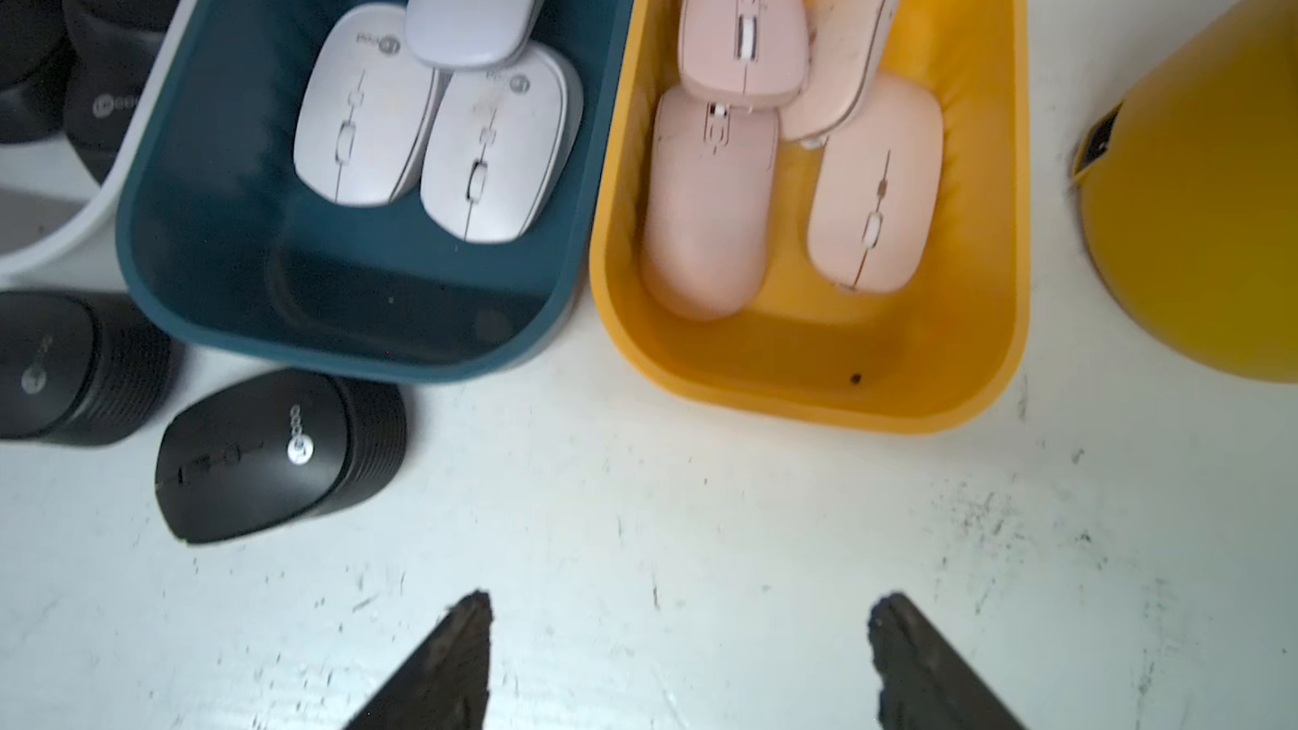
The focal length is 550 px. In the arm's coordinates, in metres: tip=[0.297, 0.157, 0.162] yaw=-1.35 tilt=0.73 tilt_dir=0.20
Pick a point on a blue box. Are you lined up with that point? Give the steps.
Blue box: pixel (272, 273)
Going straight down, the gripper lands at: (676, 531)
Error right in the picture ≈ -0.184 m
Error up in the picture ≈ 0.102 m
Picture right, in the arm's axes = (cos(yaw), sin(yaw)) = (cos(-1.35), sin(-1.35)) = (0.219, -0.976)
Picture up, in the arm's axes = (-sin(yaw), cos(yaw)) = (0.976, 0.219)
Move = error right · picture right + error up · picture up = -0.184 · (0.219, -0.976) + 0.102 · (0.976, 0.219) = (0.059, 0.202) m
Target = tip + move = (0.297, 0.157) + (0.059, 0.202) = (0.356, 0.359) m
Distance to move = √(0.059² + 0.202²) = 0.210 m
Lined up (within 0.02 m)? 0.210 ≥ 0.02, so no
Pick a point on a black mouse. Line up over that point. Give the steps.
Black mouse: pixel (288, 446)
Going straight down, the gripper lands at: (676, 531)
Error right in the picture ≈ -0.151 m
Error up in the picture ≈ 0.030 m
Picture right, in the arm's axes = (cos(yaw), sin(yaw)) = (cos(-1.35), sin(-1.35)) = (0.219, -0.976)
Picture up, in the arm's axes = (-sin(yaw), cos(yaw)) = (0.976, 0.219)
Move = error right · picture right + error up · picture up = -0.151 · (0.219, -0.976) + 0.030 · (0.976, 0.219) = (-0.004, 0.154) m
Target = tip + move = (0.297, 0.157) + (-0.004, 0.154) = (0.293, 0.311) m
Distance to move = √((-0.004)² + 0.154²) = 0.154 m
Lined up already (within 0.02 m)? 0.154 ≥ 0.02, so no
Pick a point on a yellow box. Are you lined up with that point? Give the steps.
Yellow box: pixel (906, 362)
Going straight down, the gripper lands at: (676, 531)
Error right in the picture ≈ 0.106 m
Error up in the picture ≈ 0.070 m
Picture right, in the arm's axes = (cos(yaw), sin(yaw)) = (cos(-1.35), sin(-1.35)) = (0.219, -0.976)
Picture up, in the arm's axes = (-sin(yaw), cos(yaw)) = (0.976, 0.219)
Move = error right · picture right + error up · picture up = 0.106 · (0.219, -0.976) + 0.070 · (0.976, 0.219) = (0.092, -0.088) m
Target = tip + move = (0.297, 0.157) + (0.092, -0.088) = (0.389, 0.069) m
Distance to move = √(0.092² + (-0.088)²) = 0.127 m
Lined up (within 0.02 m)? 0.127 ≥ 0.02, so no
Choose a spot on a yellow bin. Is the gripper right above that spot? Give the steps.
Yellow bin: pixel (1274, 168)
Going straight down, the gripper lands at: (676, 531)
Error right in the picture ≈ 0.204 m
Error up in the picture ≈ 0.120 m
Picture right, in the arm's axes = (cos(yaw), sin(yaw)) = (cos(-1.35), sin(-1.35)) = (0.219, -0.976)
Picture up, in the arm's axes = (-sin(yaw), cos(yaw)) = (0.976, 0.219)
Move = error right · picture right + error up · picture up = 0.204 · (0.219, -0.976) + 0.120 · (0.976, 0.219) = (0.162, -0.173) m
Target = tip + move = (0.297, 0.157) + (0.162, -0.173) = (0.459, -0.016) m
Distance to move = √(0.162² + (-0.173)²) = 0.237 m
Lined up (within 0.02 m)? 0.237 ≥ 0.02, so no
